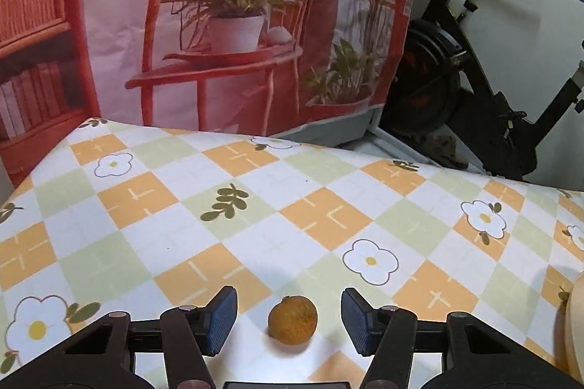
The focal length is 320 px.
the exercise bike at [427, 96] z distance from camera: 1111 millimetres
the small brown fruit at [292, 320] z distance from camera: 165 millimetres
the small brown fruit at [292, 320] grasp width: 27 millimetres
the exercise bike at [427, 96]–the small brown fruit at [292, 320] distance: 1218 millimetres
